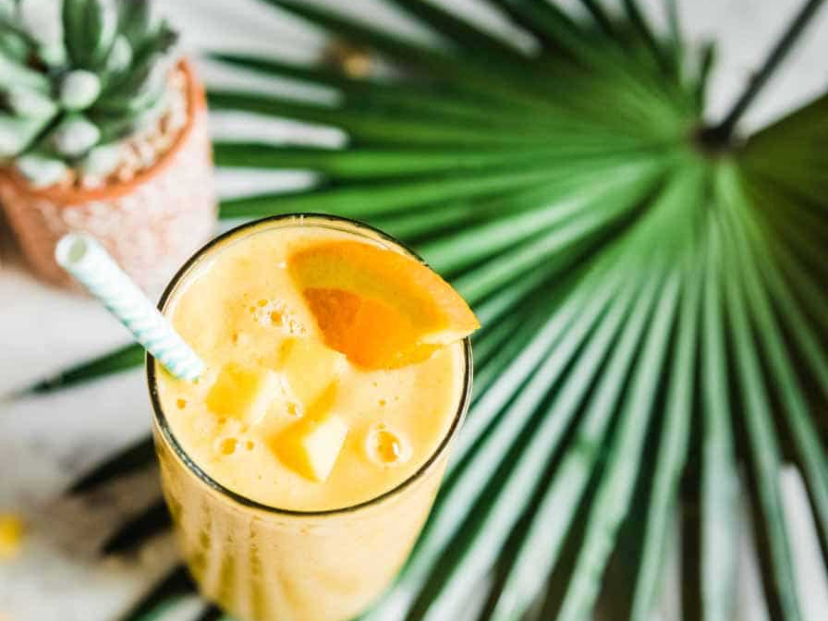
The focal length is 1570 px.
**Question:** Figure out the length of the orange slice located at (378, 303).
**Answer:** 5.1 cm.

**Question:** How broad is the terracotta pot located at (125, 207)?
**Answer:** 7.5 cm.

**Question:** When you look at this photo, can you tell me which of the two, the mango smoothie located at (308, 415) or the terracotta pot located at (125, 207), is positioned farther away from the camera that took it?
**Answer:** The terracotta pot.

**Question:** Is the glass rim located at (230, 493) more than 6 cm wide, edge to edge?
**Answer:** Yes.

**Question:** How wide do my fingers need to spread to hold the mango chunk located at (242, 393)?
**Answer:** 1.7 cm.

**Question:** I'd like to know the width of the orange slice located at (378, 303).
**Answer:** 3.2 cm.

